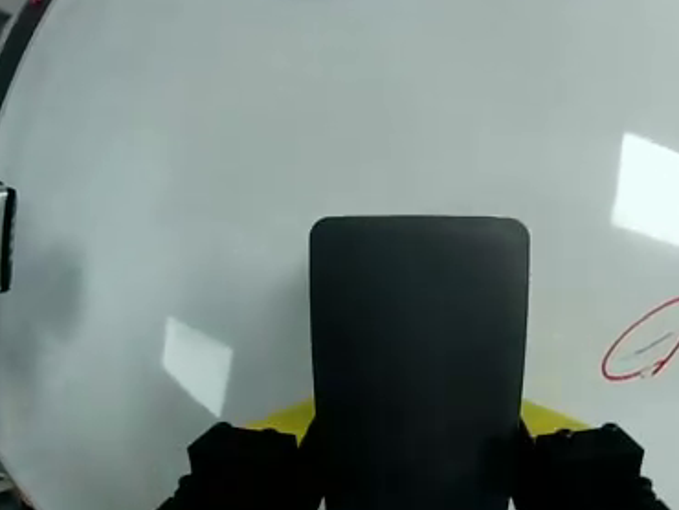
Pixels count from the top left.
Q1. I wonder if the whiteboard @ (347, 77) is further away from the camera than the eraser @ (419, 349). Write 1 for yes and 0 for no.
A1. 1

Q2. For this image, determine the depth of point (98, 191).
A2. 7.3 inches.

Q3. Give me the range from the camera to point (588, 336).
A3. 4.3 inches.

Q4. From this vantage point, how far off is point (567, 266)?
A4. 4.4 inches.

